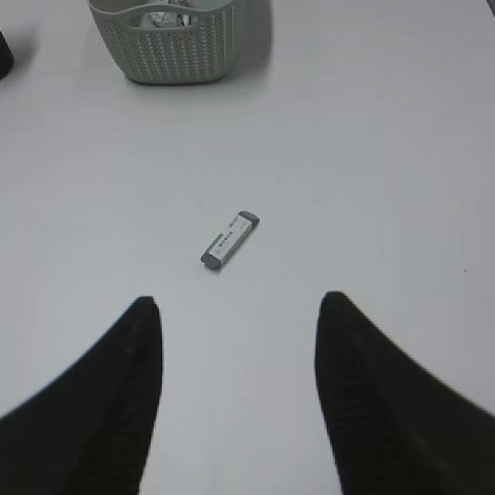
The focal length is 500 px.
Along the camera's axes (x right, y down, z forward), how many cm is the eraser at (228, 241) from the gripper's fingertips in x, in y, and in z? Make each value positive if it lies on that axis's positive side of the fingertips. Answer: (-1.3, -1.5, 28.5)
